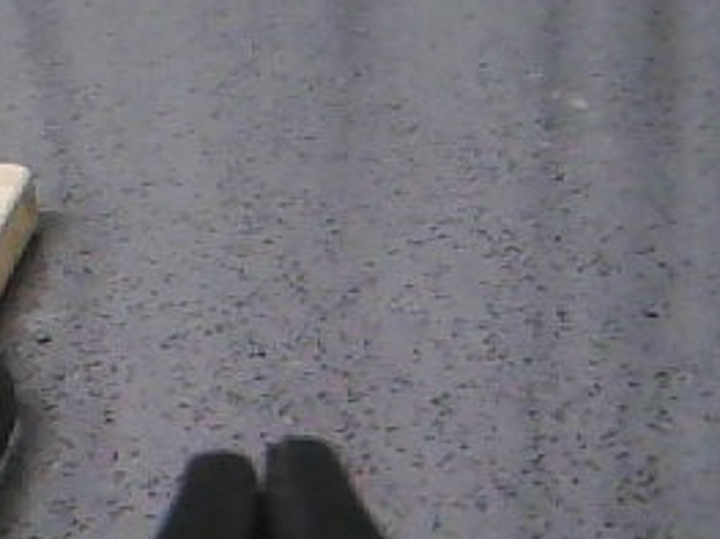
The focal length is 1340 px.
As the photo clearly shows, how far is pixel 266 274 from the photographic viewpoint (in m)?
0.354

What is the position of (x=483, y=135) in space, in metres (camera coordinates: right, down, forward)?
(0.040, -0.043, 0.434)

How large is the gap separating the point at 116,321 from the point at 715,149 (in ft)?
0.632

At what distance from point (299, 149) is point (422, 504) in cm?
18.7

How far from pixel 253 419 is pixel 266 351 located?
2.8 cm

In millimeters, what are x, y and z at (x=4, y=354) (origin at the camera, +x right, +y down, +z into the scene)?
(-87, 21, 324)

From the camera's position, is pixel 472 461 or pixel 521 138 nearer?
pixel 472 461

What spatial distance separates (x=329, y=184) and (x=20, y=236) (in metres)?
0.096

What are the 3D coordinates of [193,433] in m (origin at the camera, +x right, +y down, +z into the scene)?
(-0.036, 0.035, 0.290)

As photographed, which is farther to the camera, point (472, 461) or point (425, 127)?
point (425, 127)

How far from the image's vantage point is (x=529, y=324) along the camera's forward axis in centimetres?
32.5

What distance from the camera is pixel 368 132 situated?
0.439 m

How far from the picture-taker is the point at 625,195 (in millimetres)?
387

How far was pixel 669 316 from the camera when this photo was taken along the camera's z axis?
326 millimetres

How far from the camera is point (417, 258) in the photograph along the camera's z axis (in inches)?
14.10

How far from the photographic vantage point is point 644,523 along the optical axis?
25.9 cm

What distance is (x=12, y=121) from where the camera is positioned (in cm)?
46.7

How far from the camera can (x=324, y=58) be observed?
20.11 inches

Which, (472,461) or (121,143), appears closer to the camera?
(472,461)

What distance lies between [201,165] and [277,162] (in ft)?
0.081
